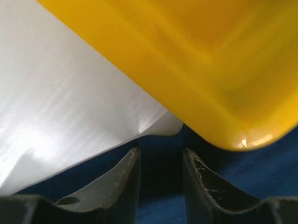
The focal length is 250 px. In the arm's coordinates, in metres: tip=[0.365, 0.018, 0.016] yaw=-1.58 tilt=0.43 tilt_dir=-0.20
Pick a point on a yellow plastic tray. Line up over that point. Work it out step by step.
Yellow plastic tray: at (213, 45)
Spot straight below the gripper: (160, 150)
Error right in the image ≈ 0.025 m
Error up in the image ≈ 0.062 m
Image right, in the arm's axes = (cos(yaw), sin(yaw)) = (cos(-1.58), sin(-1.58)) = (-0.009, -1.000)
Image up, in the arm's axes = (-sin(yaw), cos(yaw)) = (1.000, -0.009)
Move = error right × image right + error up × image up = 0.025 × (-0.009, -1.000) + 0.062 × (1.000, -0.009) = (0.062, -0.026) m
New position = tip + move = (0.365, 0.018) + (0.062, -0.026) = (0.427, -0.008) m
Length of the move = √(0.062² + (-0.026)²) = 0.067 m
Already lined up (within 0.02 m)? 0.067 ≥ 0.02, so no
